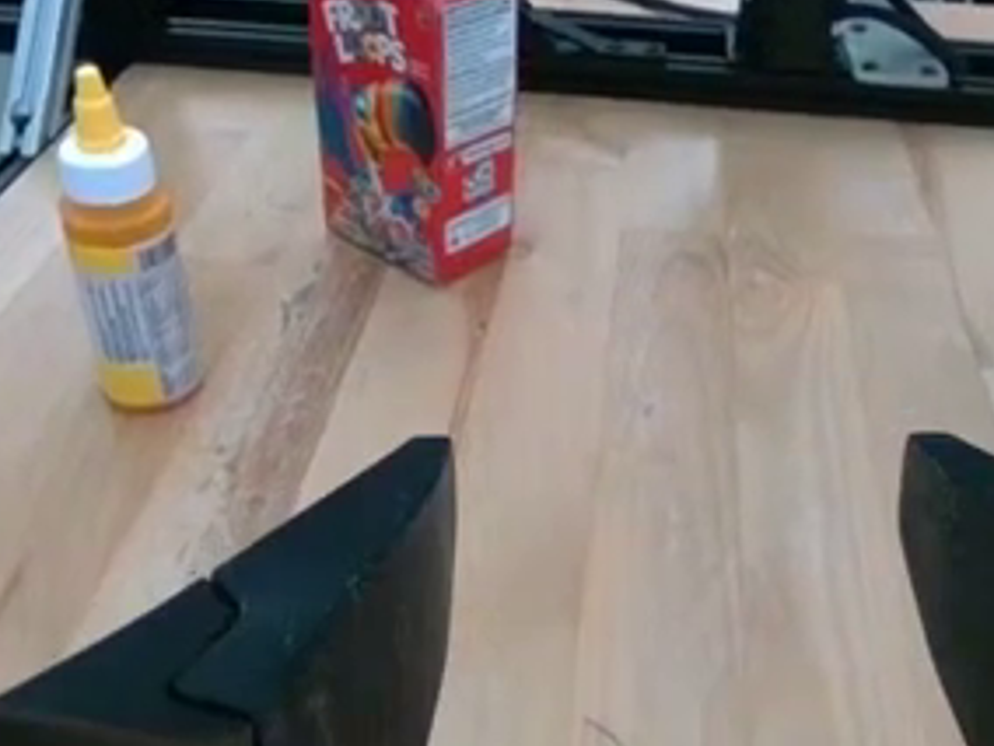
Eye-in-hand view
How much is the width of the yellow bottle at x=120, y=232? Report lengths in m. 0.03 m
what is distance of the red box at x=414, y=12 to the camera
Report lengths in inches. 16 in
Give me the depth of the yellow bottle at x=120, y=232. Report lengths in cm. 35 cm
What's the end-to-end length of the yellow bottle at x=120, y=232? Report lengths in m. 0.11 m
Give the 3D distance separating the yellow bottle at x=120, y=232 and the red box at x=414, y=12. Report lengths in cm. 13 cm
